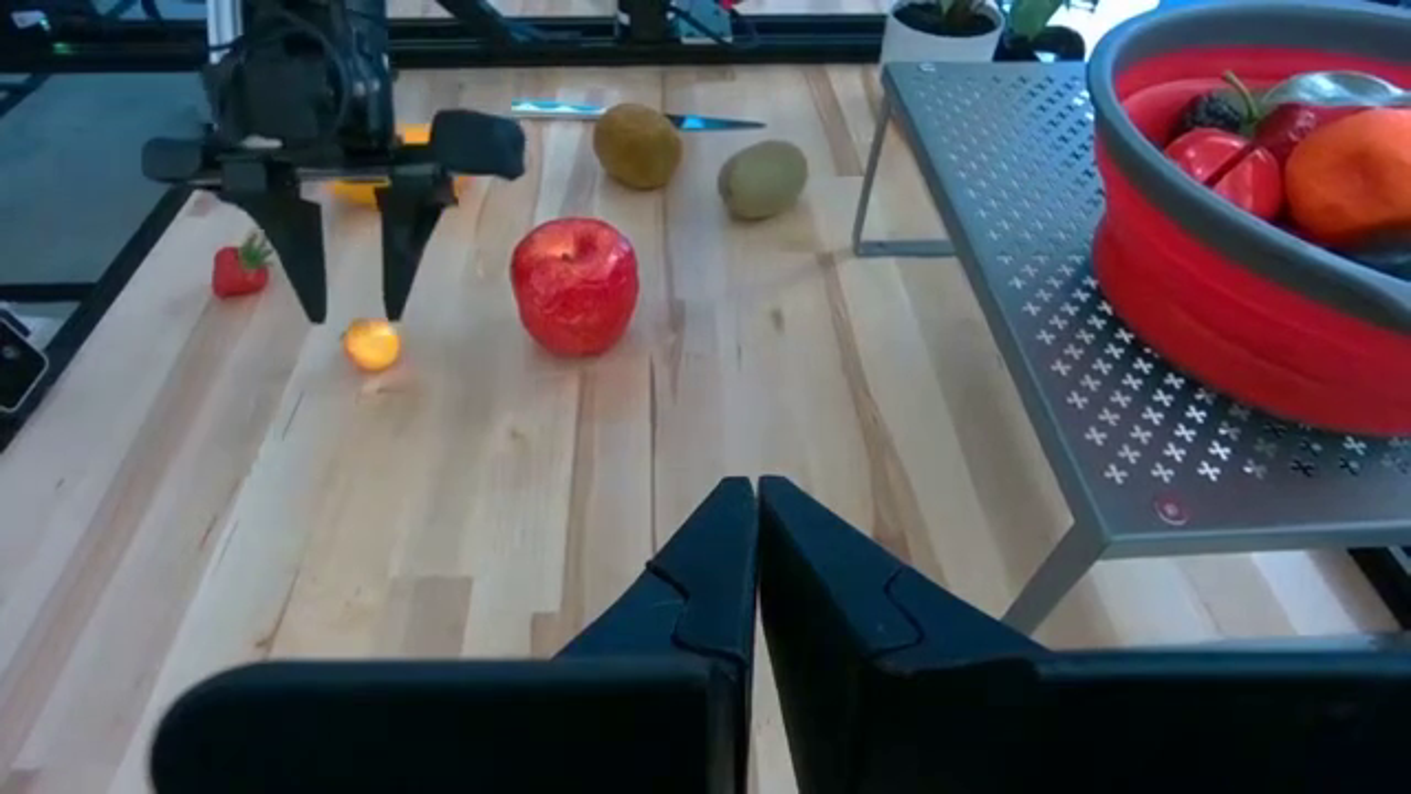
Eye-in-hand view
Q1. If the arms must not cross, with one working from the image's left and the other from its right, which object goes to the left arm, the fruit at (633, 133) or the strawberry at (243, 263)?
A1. The strawberry.

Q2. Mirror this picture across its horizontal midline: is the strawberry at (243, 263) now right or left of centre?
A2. Left.

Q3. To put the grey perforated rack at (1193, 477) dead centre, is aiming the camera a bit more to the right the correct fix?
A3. Yes.

